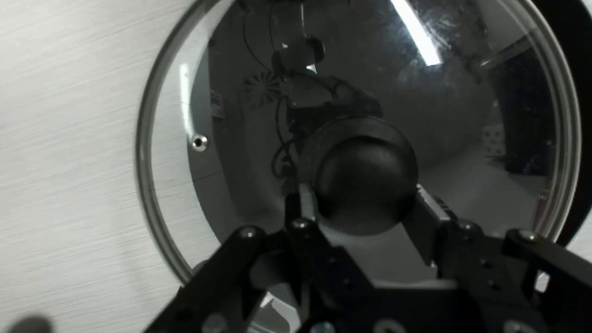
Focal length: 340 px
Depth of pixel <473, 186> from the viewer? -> About 0.205 m.
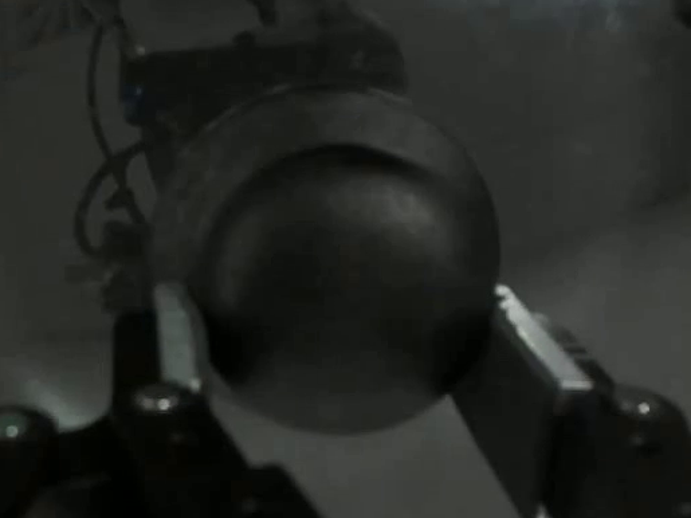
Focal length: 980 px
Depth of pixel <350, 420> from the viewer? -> About 0.161 m.
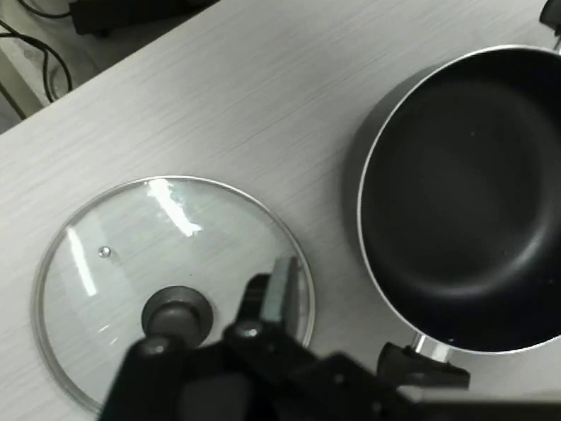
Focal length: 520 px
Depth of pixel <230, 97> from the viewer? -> About 0.472 m.
